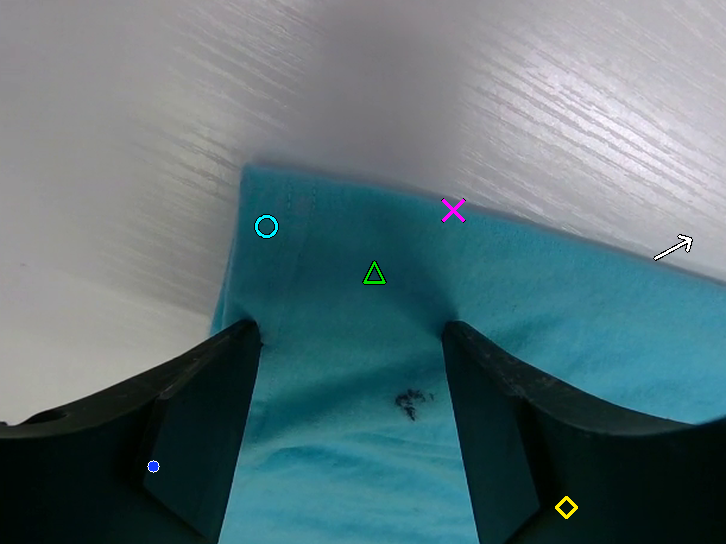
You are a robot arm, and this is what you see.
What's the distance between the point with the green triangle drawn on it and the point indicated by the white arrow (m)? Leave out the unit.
0.096
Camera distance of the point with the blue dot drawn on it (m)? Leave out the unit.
0.080
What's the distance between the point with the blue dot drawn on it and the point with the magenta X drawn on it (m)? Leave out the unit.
0.095
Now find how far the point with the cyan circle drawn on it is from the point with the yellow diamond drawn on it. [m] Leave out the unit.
0.101
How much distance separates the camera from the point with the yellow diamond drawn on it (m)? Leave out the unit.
0.061
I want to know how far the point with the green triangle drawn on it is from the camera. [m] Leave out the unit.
0.140
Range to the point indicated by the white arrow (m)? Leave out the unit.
0.138
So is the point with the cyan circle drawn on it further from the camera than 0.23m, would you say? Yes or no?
no
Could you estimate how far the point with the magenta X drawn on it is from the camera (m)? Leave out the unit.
0.132
